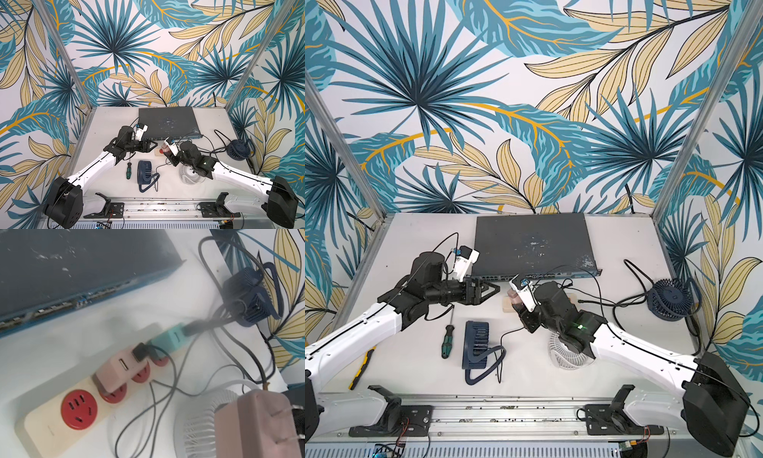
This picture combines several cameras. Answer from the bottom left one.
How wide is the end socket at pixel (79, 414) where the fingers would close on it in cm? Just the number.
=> 3.5
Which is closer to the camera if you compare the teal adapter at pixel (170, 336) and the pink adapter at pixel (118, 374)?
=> pink adapter
